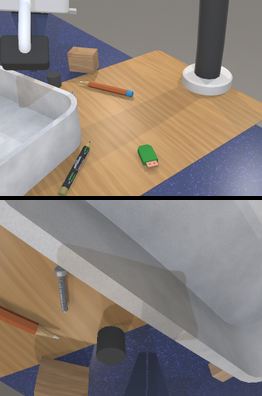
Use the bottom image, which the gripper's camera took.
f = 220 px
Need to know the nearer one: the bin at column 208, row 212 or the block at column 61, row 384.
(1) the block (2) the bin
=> 2
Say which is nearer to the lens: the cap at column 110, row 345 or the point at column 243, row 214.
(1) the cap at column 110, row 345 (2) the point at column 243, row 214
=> 2
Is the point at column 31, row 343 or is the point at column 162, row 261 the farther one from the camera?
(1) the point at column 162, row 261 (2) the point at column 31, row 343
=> 2
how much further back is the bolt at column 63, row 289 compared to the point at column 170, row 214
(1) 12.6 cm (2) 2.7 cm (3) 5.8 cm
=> 2
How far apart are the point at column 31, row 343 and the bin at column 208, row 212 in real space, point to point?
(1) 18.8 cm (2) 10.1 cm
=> 1
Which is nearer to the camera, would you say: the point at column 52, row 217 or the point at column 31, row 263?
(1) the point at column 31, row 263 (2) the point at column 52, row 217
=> 2
